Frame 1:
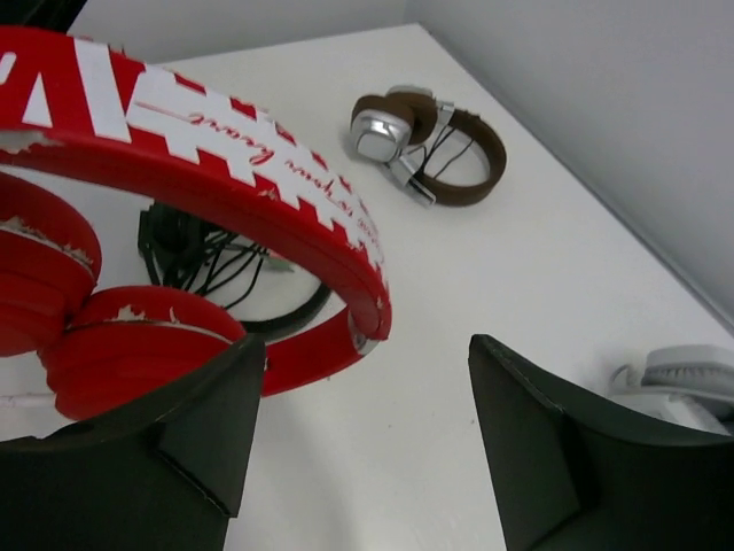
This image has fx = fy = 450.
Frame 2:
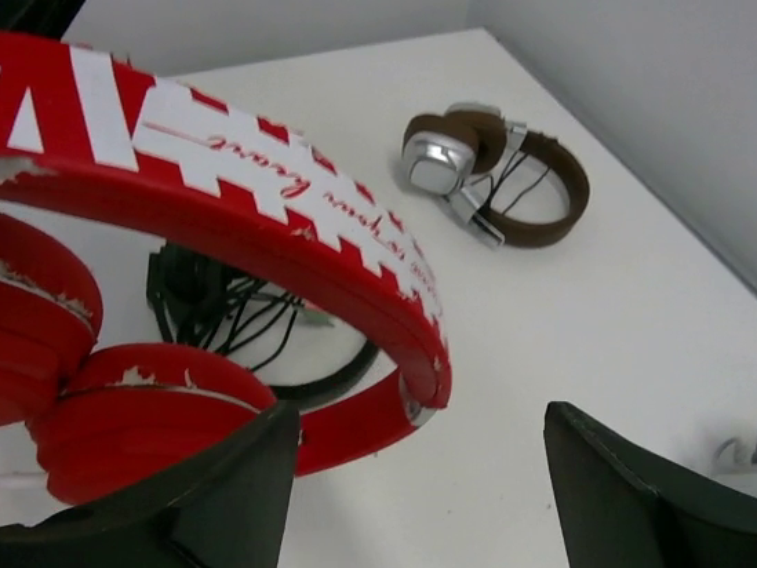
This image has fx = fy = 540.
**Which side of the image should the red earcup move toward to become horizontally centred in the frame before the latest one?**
right

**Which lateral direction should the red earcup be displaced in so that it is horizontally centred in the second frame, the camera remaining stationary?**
right

